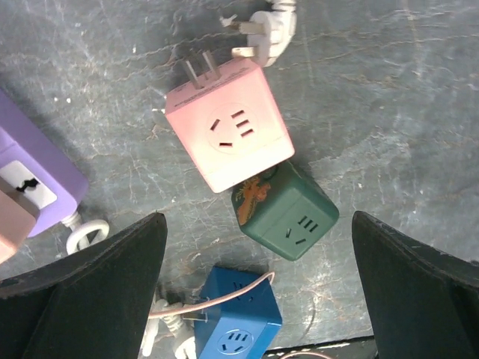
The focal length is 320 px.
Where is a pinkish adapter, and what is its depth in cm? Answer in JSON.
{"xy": [222, 110], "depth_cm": 18.1}
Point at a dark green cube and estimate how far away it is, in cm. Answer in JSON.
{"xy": [286, 212], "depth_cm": 22.6}
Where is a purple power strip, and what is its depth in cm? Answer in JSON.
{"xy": [19, 143], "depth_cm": 19.1}
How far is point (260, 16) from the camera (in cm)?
20.1
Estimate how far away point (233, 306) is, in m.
0.271
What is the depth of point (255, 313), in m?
0.274
